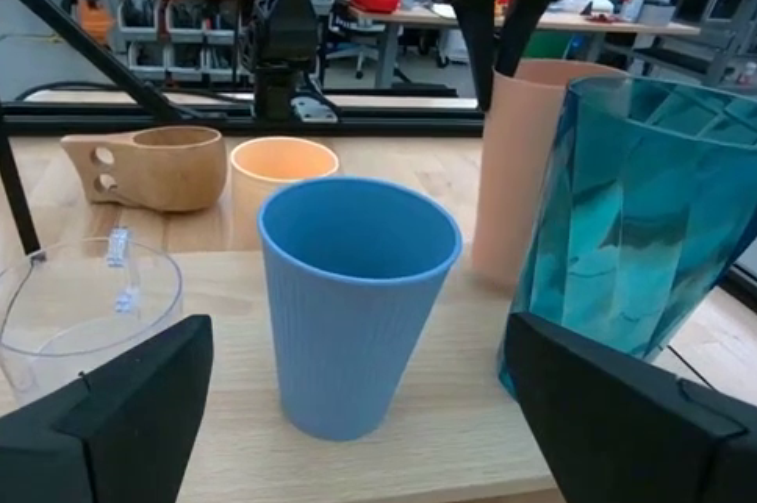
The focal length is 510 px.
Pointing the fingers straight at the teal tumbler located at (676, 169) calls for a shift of 12 cm right and 2 cm up.
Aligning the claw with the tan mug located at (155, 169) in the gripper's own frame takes 15 cm left and 4 cm down.
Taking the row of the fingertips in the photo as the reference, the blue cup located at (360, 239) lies above it.
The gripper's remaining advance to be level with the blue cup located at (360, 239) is 14 cm.
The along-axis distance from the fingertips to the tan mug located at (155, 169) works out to 36 cm.
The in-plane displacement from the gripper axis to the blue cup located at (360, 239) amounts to 1 cm right and 3 cm down.
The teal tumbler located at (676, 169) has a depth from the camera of 17 cm.
